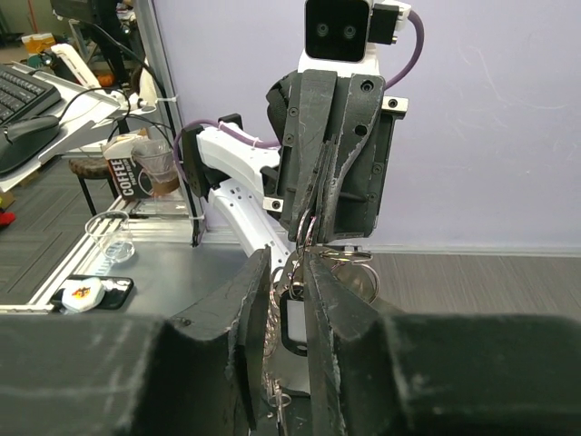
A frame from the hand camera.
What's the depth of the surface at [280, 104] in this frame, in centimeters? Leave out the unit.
31.5
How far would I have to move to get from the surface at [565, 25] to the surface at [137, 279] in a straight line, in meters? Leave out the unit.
0.904
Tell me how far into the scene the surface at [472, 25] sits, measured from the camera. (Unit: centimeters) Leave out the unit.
58.1
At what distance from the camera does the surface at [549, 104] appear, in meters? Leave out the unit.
0.647
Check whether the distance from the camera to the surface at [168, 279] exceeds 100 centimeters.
No.
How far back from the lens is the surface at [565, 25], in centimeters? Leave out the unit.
57.2
